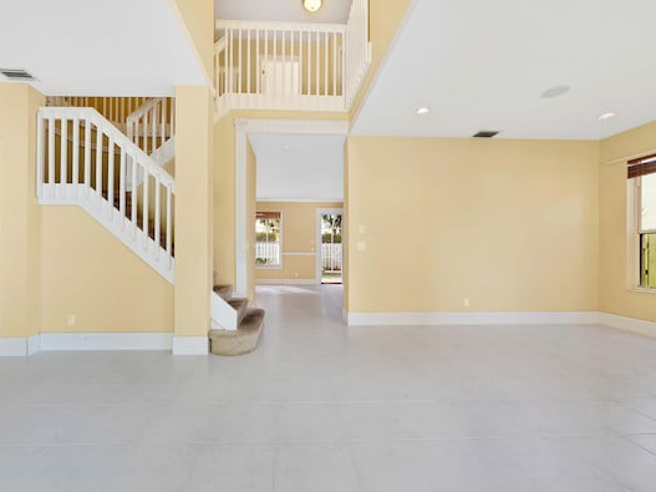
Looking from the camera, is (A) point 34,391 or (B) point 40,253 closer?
(A) point 34,391

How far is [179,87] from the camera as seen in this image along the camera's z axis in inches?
121

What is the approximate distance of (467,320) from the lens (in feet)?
15.4

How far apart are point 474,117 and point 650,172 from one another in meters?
2.35

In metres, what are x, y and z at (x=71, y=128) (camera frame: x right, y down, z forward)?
(-3.39, -1.54, 3.94)

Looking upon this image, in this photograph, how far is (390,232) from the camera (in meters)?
4.63

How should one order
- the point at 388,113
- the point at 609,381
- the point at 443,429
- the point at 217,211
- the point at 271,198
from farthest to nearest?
1. the point at 271,198
2. the point at 217,211
3. the point at 388,113
4. the point at 609,381
5. the point at 443,429

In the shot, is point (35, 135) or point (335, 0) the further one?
point (335, 0)

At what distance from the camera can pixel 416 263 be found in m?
4.66

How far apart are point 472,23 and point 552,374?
2.82 metres

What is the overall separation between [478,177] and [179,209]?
4028 mm

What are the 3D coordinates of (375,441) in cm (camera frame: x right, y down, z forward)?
(25, 108, 181)

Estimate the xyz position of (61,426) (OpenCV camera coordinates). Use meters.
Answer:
(-1.58, 1.07, 1.78)

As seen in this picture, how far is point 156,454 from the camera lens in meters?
1.59

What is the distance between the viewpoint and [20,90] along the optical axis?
9.51 feet

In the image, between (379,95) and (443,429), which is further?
(379,95)

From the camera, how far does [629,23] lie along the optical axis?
7.42 feet

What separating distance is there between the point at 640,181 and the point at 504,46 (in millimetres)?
3421

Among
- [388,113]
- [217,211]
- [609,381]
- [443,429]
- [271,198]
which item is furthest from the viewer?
[271,198]

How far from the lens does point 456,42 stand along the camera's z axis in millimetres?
2389

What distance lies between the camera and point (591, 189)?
4.94 metres

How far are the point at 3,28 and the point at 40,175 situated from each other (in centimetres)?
142

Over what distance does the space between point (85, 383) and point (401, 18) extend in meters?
3.57
